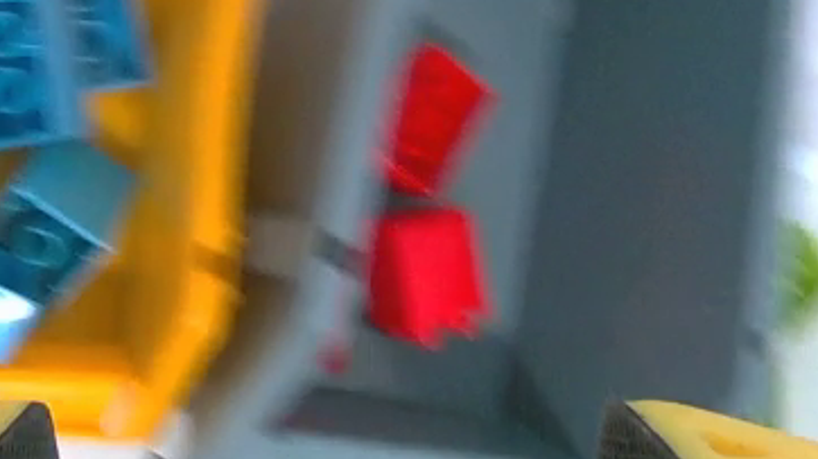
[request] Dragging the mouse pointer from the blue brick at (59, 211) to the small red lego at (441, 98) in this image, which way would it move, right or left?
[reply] Right
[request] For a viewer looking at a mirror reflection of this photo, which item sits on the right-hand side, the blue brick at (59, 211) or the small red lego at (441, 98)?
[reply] The blue brick
